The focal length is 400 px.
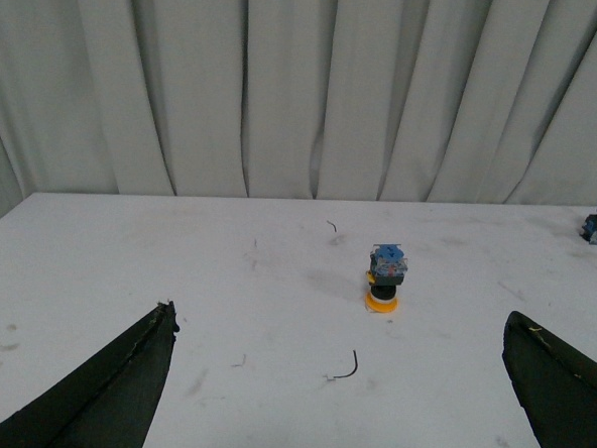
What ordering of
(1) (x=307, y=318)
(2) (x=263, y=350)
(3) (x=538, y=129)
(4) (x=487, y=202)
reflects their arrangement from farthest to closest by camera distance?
(4) (x=487, y=202) → (3) (x=538, y=129) → (1) (x=307, y=318) → (2) (x=263, y=350)

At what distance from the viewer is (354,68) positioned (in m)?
0.541

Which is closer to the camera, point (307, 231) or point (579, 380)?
point (579, 380)

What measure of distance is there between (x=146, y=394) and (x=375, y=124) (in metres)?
0.562

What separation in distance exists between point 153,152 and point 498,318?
1.761 ft

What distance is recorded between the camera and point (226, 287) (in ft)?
1.627

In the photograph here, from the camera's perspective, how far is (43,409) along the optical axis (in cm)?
6.4

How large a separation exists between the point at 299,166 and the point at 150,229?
0.249 m

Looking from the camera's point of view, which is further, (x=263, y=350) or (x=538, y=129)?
(x=538, y=129)

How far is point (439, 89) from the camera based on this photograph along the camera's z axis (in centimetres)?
56.9

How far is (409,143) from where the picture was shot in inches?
24.51

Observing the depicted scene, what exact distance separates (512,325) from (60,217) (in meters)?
0.676

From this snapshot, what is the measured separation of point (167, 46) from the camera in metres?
0.533

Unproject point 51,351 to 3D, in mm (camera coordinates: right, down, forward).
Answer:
(-248, 128, 402)

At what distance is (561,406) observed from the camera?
0.265 feet

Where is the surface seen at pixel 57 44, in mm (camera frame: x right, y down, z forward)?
(-323, -240, 534)

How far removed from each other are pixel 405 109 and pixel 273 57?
0.664 feet

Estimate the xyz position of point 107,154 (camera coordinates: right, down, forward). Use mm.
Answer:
(-306, -111, 641)

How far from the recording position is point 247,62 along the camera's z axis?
555 mm

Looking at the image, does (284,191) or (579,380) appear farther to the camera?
(284,191)

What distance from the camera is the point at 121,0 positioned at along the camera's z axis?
0.492 meters

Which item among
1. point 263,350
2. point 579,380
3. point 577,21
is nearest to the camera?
point 579,380

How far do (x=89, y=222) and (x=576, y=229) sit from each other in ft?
2.533
